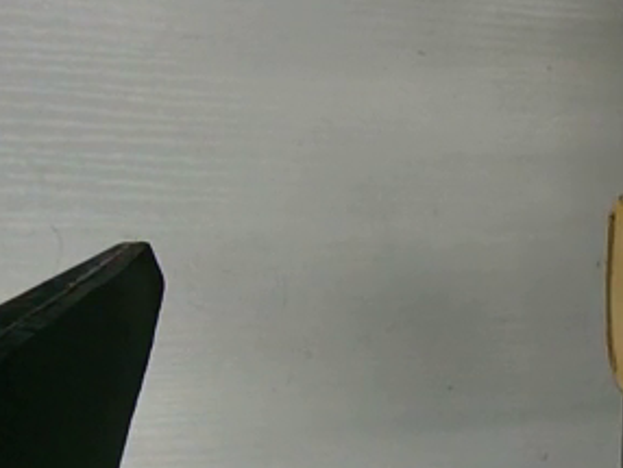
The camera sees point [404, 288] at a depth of 27.2 cm.
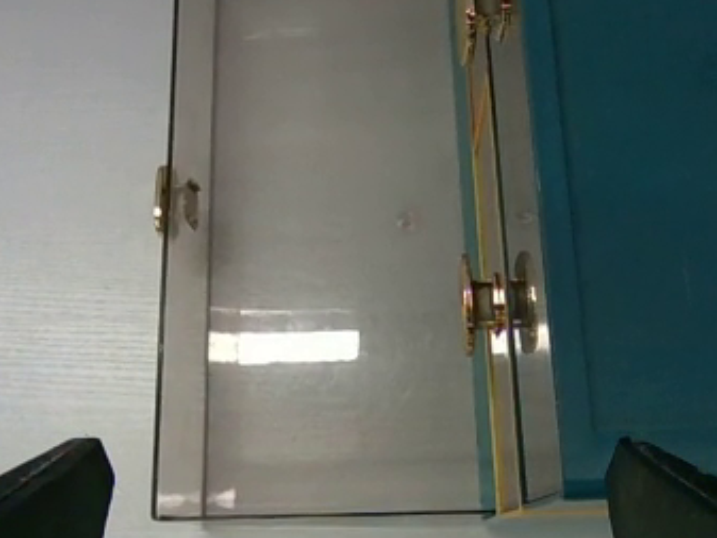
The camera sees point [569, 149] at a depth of 22.3 cm.
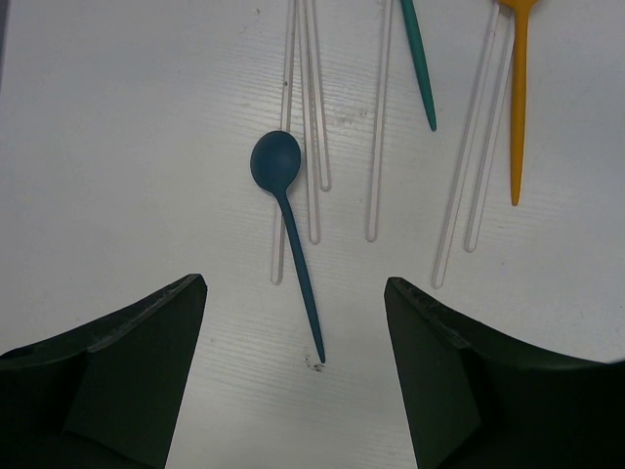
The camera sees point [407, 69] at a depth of 27.2 cm.
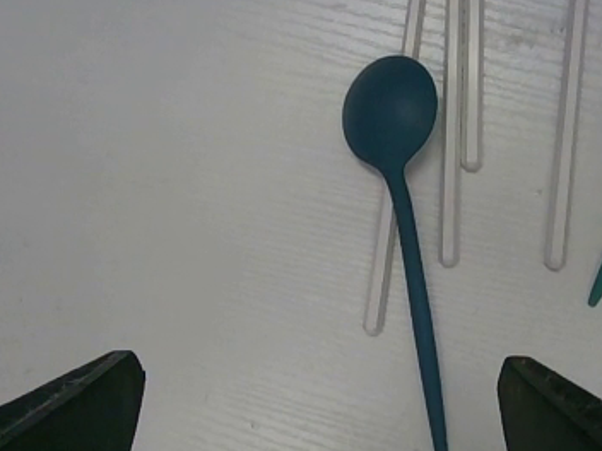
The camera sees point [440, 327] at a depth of 27.0 cm.
